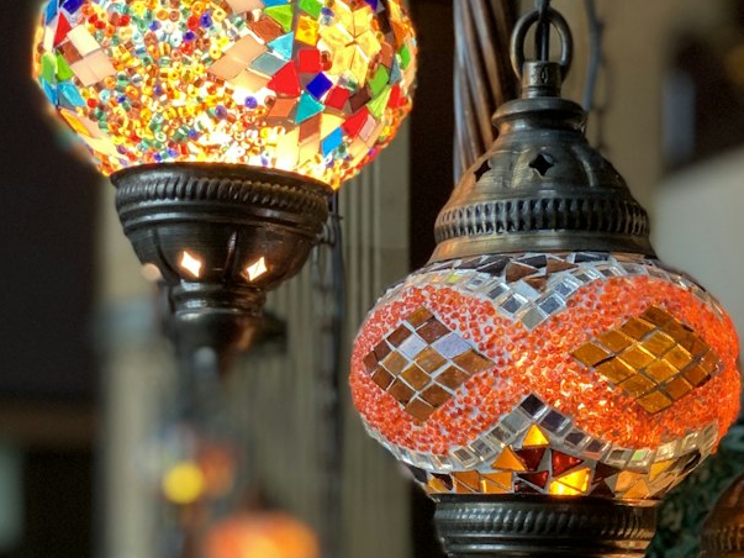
what is distance of the colorful mosaic glass globe at (549,375) to the camera
Give it in mm. -> 942 mm.
How much distance separates the camera from the point at (259,172), in mm? -> 980 mm.
Estimate the real-world distance between the colorful mosaic glass globe at (549,375) and the point at (465,411). Give it in mm. -> 31 mm.
